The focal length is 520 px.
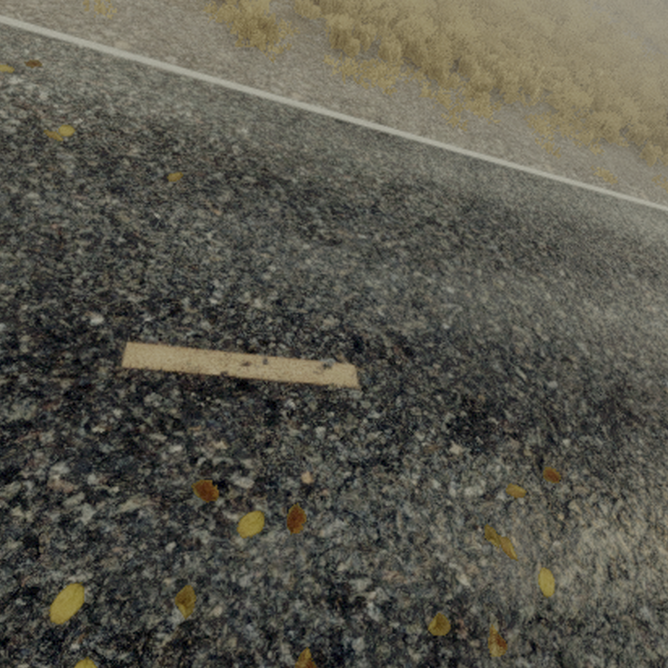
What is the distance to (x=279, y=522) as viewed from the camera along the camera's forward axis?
3.02 meters

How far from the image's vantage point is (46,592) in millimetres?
2526

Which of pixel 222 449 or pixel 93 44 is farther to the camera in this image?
pixel 93 44

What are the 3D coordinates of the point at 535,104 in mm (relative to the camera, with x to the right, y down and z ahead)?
(3738, -4252, 8893)

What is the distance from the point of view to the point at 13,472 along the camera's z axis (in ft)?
8.92

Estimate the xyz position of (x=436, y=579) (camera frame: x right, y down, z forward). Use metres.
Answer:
(0.60, 1.37, 3.15)

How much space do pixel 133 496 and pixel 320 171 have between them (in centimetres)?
340

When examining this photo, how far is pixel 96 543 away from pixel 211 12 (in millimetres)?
6624

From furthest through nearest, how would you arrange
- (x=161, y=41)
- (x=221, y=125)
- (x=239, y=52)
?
(x=239, y=52), (x=161, y=41), (x=221, y=125)

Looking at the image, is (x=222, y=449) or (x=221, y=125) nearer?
(x=222, y=449)

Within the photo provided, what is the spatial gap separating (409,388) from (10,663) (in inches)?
99.1

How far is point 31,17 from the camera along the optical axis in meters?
5.17

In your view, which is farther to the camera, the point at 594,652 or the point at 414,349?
the point at 414,349

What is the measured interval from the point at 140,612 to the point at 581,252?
5.46 metres

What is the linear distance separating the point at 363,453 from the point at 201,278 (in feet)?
5.40

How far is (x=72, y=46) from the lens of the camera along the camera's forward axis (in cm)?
490

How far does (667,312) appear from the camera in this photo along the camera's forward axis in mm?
5712

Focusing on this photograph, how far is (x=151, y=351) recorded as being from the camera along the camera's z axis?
3.29m

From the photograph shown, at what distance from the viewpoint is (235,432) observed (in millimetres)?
3202

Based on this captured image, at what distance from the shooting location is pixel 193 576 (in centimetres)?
275

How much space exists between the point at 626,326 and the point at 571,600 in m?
2.99

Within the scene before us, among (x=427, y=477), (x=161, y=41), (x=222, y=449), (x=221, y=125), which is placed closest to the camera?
(x=222, y=449)

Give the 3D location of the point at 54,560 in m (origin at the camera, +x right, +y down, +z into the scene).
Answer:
(-1.25, 0.99, 2.59)
